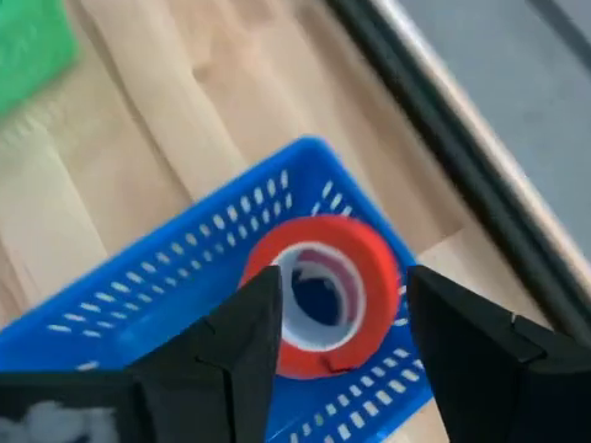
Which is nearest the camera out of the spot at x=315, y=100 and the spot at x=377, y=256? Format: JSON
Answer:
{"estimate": "spot at x=377, y=256"}
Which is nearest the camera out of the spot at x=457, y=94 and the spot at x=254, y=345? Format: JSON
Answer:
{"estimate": "spot at x=254, y=345"}
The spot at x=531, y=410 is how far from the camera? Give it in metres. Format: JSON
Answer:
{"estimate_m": 0.06}
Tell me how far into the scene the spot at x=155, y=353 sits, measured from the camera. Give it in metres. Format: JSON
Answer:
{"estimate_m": 0.06}
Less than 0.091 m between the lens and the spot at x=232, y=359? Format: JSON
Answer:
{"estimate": true}
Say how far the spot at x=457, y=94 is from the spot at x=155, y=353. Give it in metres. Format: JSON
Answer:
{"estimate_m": 0.23}
